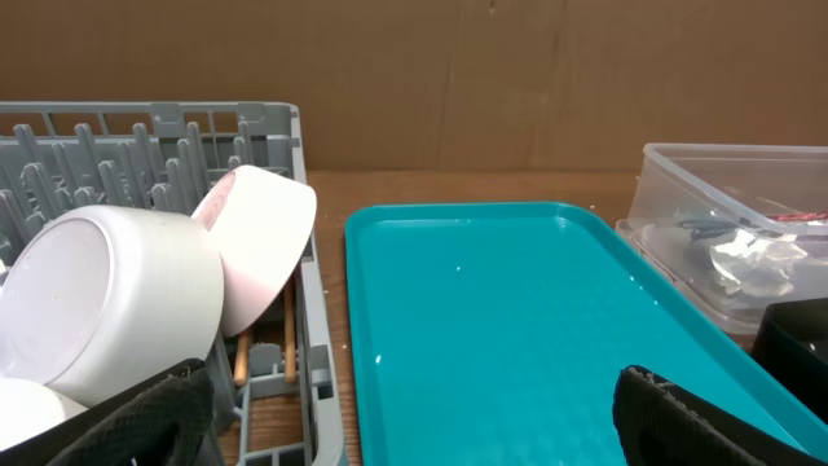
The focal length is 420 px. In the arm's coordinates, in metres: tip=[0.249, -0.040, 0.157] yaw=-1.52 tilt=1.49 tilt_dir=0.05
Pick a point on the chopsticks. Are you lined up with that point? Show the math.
Chopsticks: pixel (287, 343)
Spot straight below the gripper: below the image
Offset right in the image ~ -0.075 m
Offset up in the image ~ 0.140 m
Image right, in the arm's axes = (cos(yaw), sin(yaw)) = (cos(-1.52), sin(-1.52)) = (0.051, -0.999)
Image up, in the arm's axes = (-sin(yaw), cos(yaw)) = (0.999, 0.051)
Move = offset right * image right + offset up * image up = -0.075 * (0.051, -0.999) + 0.140 * (0.999, 0.051) = (0.136, 0.082) m
Goal = tip + move = (0.249, -0.040) + (0.136, 0.082) = (0.385, 0.042) m
Distance to move = sqrt(0.136**2 + 0.082**2) = 0.159 m
Lined up (within 0.02 m)? 0.159 >= 0.02, so no
